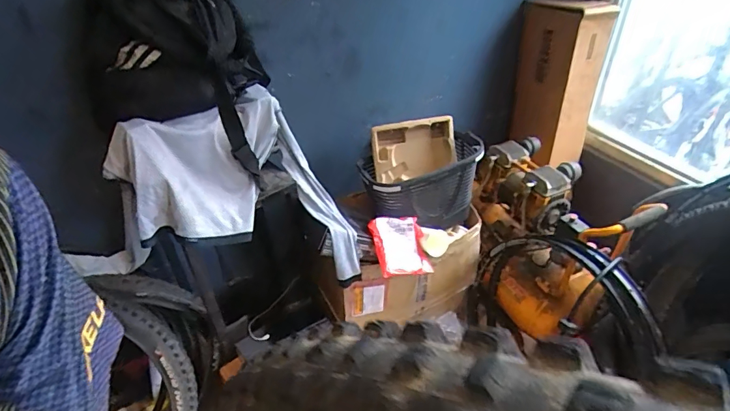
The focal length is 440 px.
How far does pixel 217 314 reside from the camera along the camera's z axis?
41.86 inches

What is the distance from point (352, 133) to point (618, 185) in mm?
906

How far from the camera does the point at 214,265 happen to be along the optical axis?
1.318 meters

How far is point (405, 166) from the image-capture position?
1.273 metres

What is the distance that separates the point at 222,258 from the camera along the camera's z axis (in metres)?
1.329

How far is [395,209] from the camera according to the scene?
3.968 ft

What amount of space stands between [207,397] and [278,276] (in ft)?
1.344

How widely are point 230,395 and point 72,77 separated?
2.974 feet

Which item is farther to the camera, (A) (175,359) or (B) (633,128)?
(B) (633,128)

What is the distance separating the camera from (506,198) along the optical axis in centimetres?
142.2

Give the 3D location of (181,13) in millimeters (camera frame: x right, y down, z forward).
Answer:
(-341, -356, 812)

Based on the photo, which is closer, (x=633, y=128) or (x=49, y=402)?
(x=49, y=402)

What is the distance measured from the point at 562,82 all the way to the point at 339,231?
3.329 feet

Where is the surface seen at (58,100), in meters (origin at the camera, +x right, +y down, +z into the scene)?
(-0.618, -0.211, 0.881)

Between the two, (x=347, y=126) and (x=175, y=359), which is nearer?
(x=175, y=359)

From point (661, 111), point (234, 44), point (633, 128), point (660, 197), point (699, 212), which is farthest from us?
point (661, 111)

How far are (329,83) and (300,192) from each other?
1.241ft

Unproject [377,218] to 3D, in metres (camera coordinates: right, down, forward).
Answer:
(0.033, 0.034, 1.129)

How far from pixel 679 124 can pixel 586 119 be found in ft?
2.132

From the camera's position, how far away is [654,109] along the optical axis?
2.030m

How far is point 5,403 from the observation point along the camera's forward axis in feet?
0.784

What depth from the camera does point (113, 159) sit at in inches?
34.08

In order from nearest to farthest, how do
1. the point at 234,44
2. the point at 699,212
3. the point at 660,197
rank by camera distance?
1. the point at 234,44
2. the point at 699,212
3. the point at 660,197
